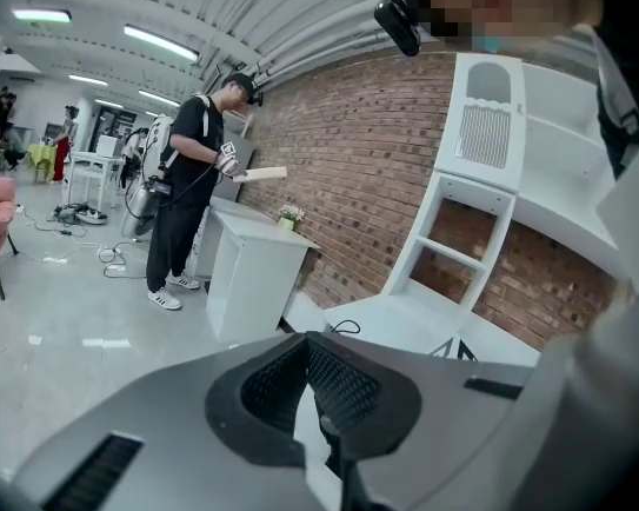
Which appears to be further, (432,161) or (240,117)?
(240,117)

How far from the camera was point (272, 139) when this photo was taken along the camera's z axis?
67.11 inches

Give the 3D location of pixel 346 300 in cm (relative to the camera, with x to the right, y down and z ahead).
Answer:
(16.8, 28.0, 108.7)

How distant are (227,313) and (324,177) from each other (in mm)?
1124

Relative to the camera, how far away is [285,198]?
1495 mm

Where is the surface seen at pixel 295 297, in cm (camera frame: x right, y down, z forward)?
(-17.3, 31.6, 131.3)

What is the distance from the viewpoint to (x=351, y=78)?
1079 millimetres

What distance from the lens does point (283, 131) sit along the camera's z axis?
5.227 feet

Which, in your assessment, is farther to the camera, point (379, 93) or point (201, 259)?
point (201, 259)

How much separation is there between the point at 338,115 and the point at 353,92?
0.785 feet

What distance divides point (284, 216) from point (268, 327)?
0.846m

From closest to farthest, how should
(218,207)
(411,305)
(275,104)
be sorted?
(411,305)
(218,207)
(275,104)

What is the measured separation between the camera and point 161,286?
965mm

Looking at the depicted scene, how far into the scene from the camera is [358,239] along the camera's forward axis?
105.8cm

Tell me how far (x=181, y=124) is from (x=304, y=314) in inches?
55.52

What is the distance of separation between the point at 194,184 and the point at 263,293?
78.9cm

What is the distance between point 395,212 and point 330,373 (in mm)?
976

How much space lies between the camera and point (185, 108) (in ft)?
1.946

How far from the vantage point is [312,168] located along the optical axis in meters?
1.310

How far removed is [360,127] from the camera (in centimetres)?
104.4

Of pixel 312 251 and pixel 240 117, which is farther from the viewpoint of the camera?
pixel 240 117

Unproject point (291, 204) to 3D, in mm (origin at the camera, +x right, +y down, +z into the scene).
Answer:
(-236, -434, 1442)

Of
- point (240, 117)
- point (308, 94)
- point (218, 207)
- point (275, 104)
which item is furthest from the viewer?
point (240, 117)
